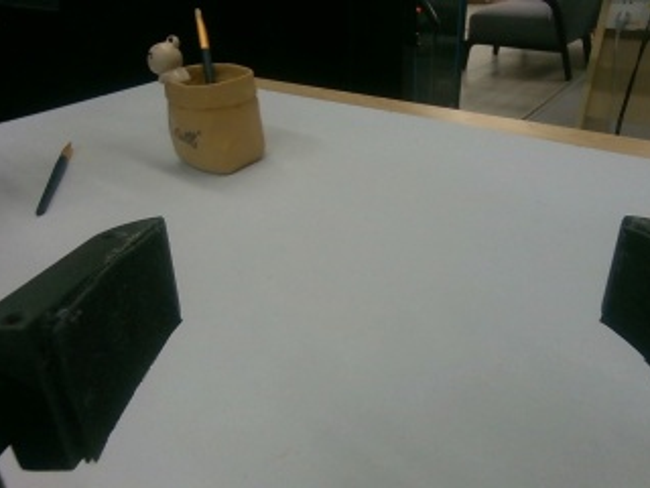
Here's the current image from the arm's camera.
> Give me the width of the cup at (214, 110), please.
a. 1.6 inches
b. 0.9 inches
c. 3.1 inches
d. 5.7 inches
c
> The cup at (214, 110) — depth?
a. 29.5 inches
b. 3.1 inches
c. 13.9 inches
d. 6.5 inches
c
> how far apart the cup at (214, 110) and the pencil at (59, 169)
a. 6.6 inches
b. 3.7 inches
a
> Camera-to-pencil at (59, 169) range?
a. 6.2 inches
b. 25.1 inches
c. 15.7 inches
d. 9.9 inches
c
